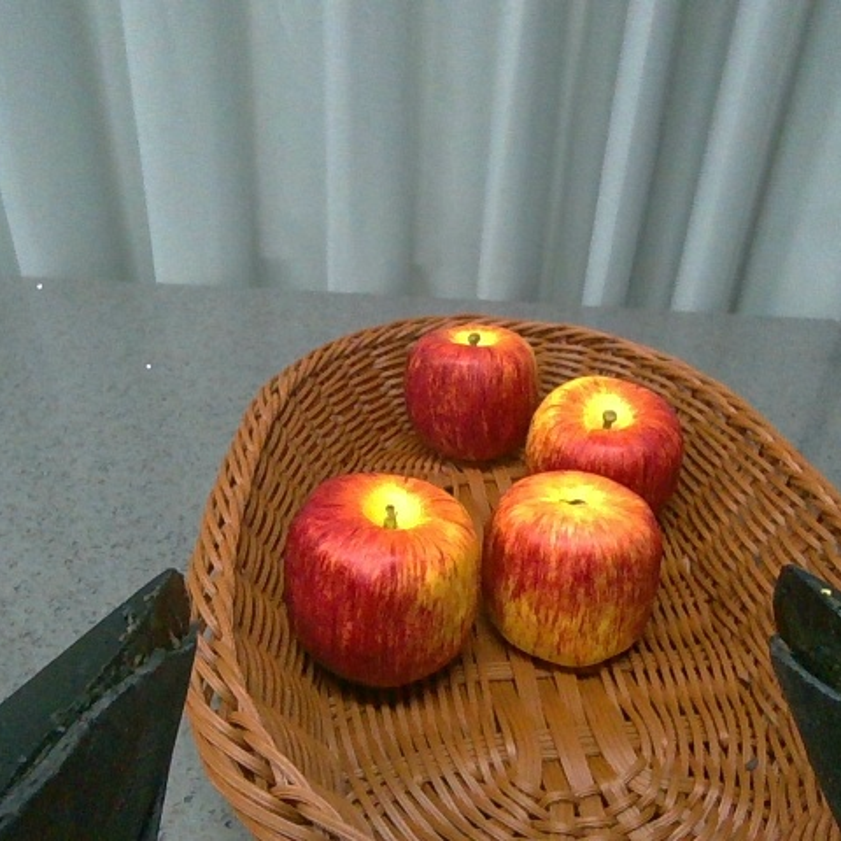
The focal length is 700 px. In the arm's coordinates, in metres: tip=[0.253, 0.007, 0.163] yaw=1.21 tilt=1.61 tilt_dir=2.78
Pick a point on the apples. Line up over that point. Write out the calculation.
Apples: at (384, 575)
Where the gripper would land: below the picture
Offset right in the picture ≈ -0.012 m
Offset up in the picture ≈ 0.089 m
Picture right, in the arm's axes = (cos(yaw), sin(yaw)) = (cos(1.21), sin(1.21)) = (0.353, 0.936)
Picture up, in the arm's axes = (-sin(yaw), cos(yaw)) = (-0.936, 0.353)
Move = offset right · picture right + offset up · picture up = -0.012 · (0.353, 0.936) + 0.089 · (-0.936, 0.353) = (-0.088, 0.020) m
Goal = tip + move = (0.253, 0.007) + (-0.088, 0.020) = (0.165, 0.027) m
Distance to move = √((-0.088)² + 0.020²) = 0.090 m
Lined up to begin with (within 0.02 m)? 0.090 ≥ 0.02, so no
